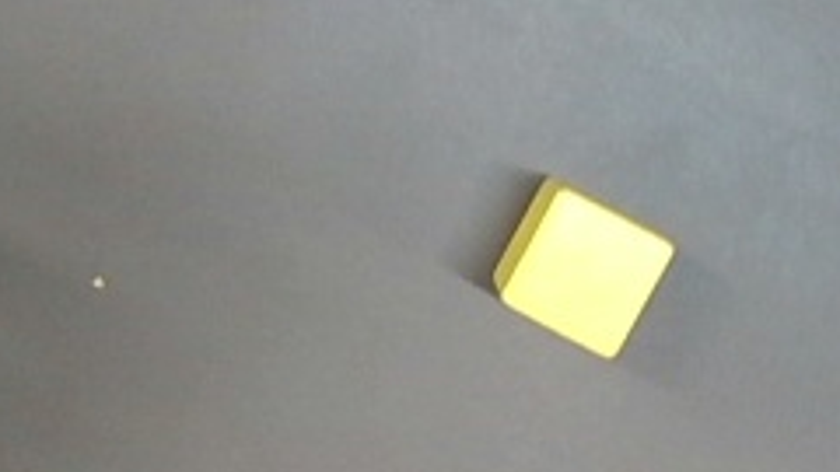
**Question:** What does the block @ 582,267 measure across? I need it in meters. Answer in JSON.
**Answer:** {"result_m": 0.056}

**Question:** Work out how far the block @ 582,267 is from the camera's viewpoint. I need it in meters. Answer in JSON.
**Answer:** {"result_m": 0.508}

